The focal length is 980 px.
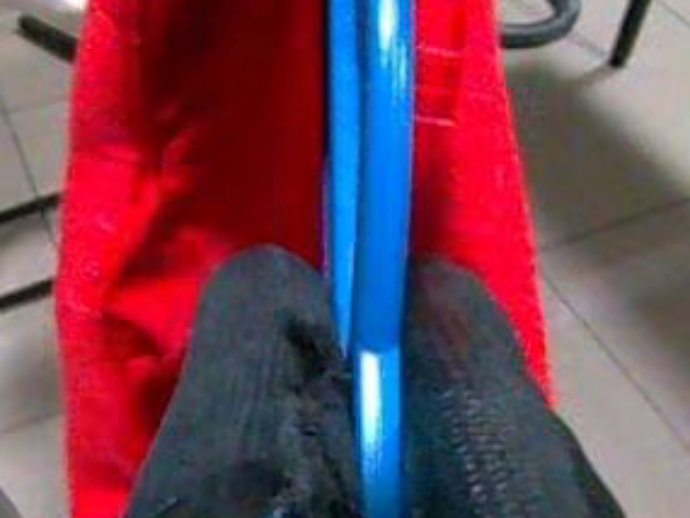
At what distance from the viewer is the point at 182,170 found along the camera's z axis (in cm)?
13.1

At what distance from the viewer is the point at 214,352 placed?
7.2cm

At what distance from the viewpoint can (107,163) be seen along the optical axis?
13.6 cm

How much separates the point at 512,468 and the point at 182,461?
0.021 metres

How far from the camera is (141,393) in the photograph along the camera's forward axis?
0.140 m

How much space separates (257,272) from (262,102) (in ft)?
0.154

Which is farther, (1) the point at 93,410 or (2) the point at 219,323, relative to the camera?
(1) the point at 93,410

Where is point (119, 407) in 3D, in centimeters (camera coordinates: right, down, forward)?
(-3.2, 2.1, 14.0)

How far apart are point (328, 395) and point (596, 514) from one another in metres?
0.019

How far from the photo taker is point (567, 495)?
2.58 inches

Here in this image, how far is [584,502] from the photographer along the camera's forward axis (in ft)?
0.217

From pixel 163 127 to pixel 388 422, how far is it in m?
0.070

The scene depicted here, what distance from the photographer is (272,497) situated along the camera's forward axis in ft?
0.193

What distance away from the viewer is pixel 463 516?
0.064m

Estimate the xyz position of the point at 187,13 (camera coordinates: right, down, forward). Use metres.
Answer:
(-0.019, -0.029, 0.117)

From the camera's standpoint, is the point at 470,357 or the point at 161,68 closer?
the point at 470,357

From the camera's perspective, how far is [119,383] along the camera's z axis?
14.0 cm

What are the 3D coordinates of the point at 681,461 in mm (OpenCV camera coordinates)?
(352, 213, 1087)

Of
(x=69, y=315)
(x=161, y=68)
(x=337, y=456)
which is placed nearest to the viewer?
(x=337, y=456)

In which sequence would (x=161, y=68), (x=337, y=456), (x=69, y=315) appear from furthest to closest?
1. (x=69, y=315)
2. (x=161, y=68)
3. (x=337, y=456)

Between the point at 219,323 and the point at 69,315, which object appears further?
the point at 69,315

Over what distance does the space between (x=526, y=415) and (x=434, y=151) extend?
0.046m
